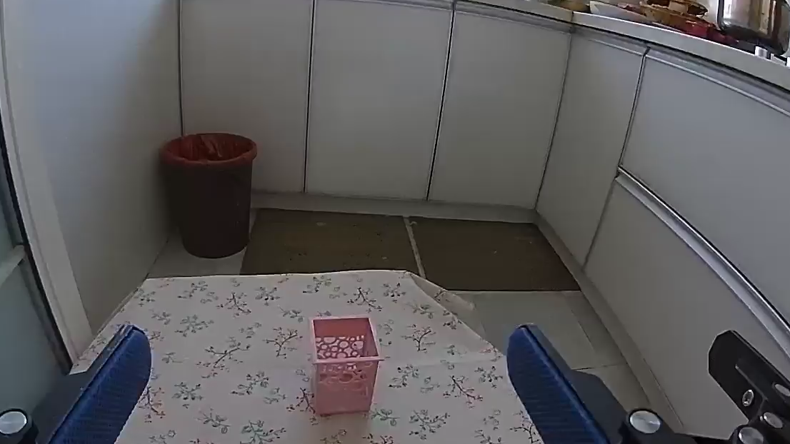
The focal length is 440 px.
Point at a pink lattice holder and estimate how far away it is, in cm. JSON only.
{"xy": [353, 384], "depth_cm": 47.0}
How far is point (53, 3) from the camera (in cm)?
57.0
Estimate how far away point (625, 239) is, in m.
0.918
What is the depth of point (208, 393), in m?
0.510
